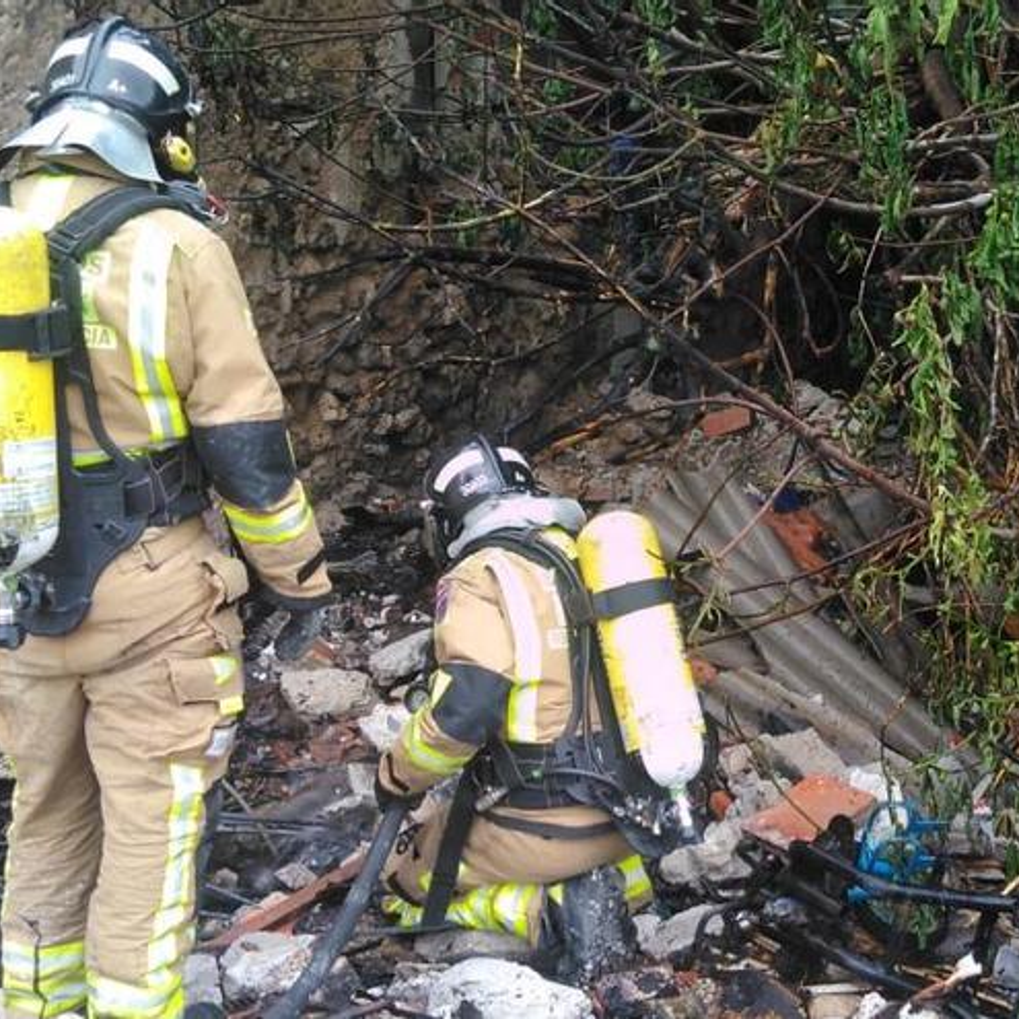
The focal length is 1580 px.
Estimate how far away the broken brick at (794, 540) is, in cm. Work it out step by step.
Edges: (770, 509), (815, 574)
True span ≈ 29.8 cm
Apparent span = √((815 - 770)² + (574 - 509)²) = 79 px
Depth = focal length × true span / apparent span = 1580 × 29.8 / 79 = 596.0 cm
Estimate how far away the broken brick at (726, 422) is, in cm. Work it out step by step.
Edges: (698, 427), (753, 411)
True span ≈ 24.4 cm
Apparent span = √((753 - 698)² + (427 - 411)²) = 57 px
Depth = focal length × true span / apparent span = 1580 × 24.4 / 57 = 676.4 cm
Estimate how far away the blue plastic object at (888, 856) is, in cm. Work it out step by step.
Edges: (848, 897), (938, 824)
True span ≈ 32.0 cm
Apparent span = √((938 - 848)² + (897 - 824)²) = 116 px
Depth = focal length × true span / apparent span = 1580 × 32.0 / 116 = 435.9 cm
